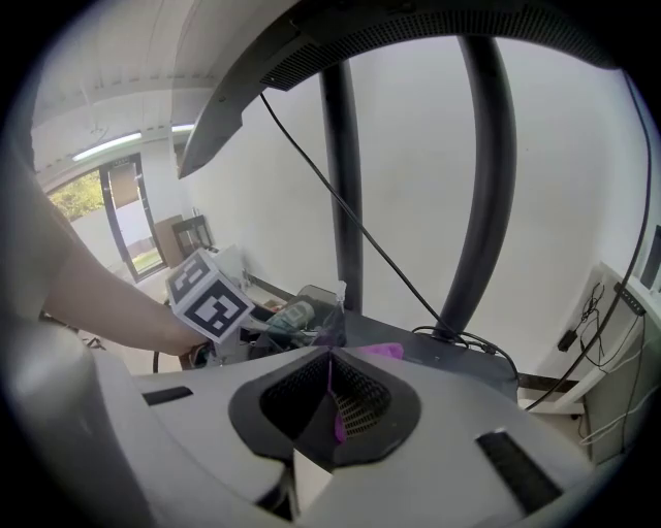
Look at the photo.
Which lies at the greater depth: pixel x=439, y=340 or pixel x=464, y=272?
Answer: pixel x=439, y=340
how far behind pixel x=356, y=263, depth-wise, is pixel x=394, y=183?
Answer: 0.208 m
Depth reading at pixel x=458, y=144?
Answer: 0.321 m
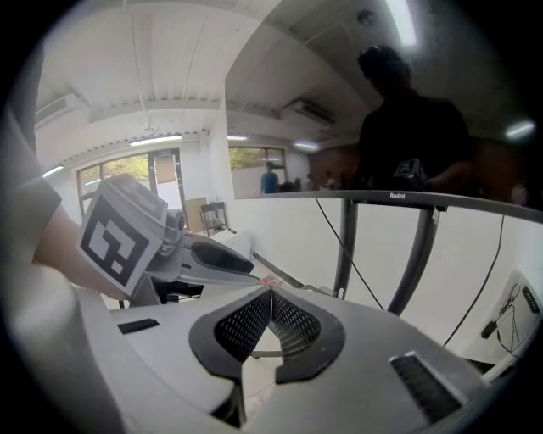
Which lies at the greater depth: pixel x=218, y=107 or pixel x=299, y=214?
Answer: pixel x=218, y=107
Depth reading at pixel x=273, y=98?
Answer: 0.261 m
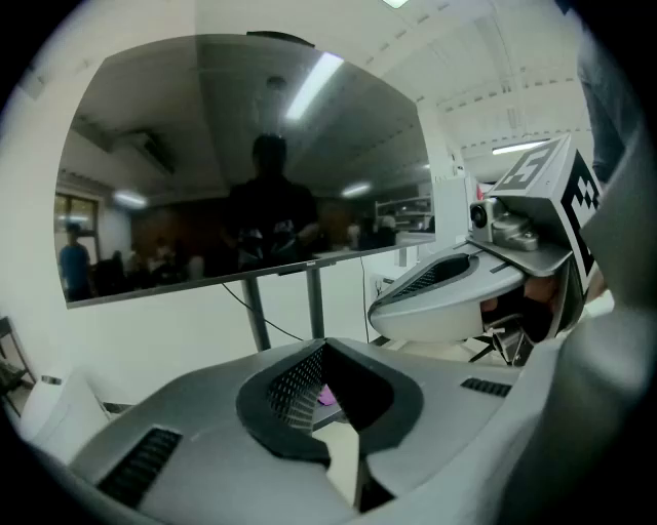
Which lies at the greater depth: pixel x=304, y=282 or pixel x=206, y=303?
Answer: pixel x=304, y=282
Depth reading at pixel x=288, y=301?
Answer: 0.855 m
